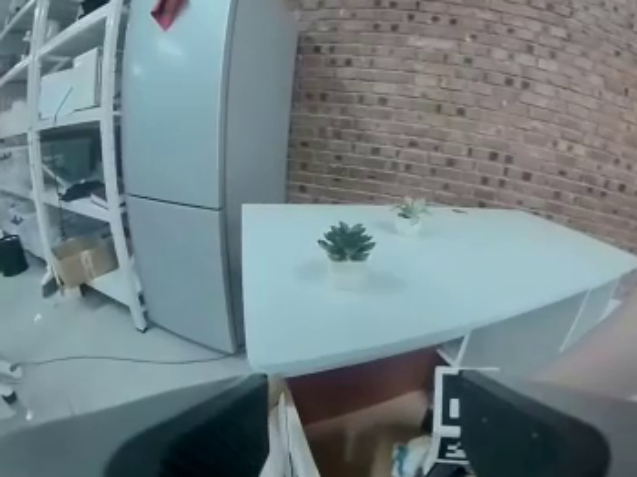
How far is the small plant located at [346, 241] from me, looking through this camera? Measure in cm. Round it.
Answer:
35 cm
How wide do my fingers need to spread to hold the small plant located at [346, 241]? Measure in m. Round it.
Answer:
0.06 m
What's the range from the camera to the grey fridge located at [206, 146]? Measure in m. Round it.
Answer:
0.78 m
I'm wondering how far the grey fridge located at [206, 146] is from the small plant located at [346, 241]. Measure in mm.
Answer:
687 mm
